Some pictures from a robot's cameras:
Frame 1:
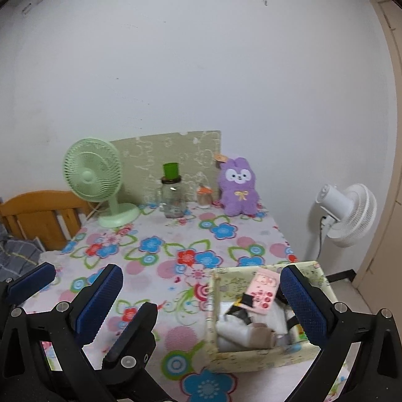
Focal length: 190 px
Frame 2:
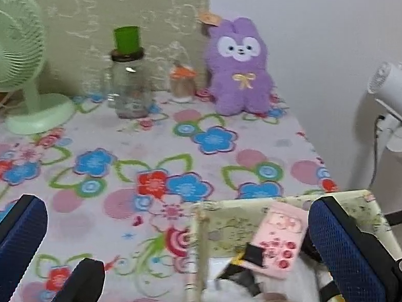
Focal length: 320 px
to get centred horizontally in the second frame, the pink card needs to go left.
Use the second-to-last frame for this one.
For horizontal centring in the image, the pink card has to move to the left.
